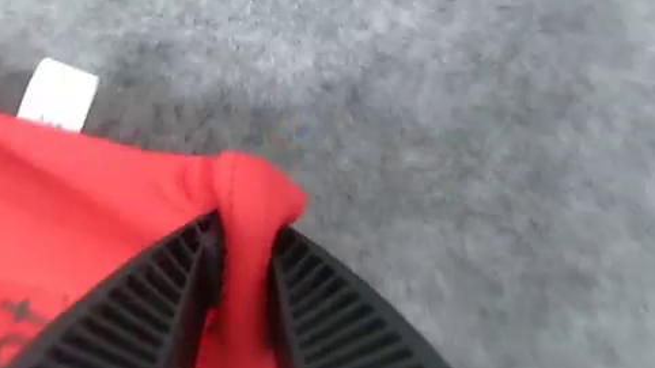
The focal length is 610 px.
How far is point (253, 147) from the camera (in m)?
0.17
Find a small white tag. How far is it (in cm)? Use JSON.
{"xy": [59, 93], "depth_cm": 16.6}
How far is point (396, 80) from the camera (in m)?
0.18
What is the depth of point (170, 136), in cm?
17.1
